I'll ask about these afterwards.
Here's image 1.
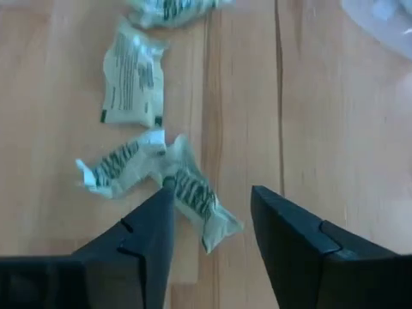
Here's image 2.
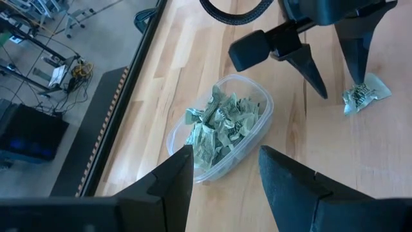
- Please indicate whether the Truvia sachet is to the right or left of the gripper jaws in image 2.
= right
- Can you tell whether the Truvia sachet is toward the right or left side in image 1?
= left
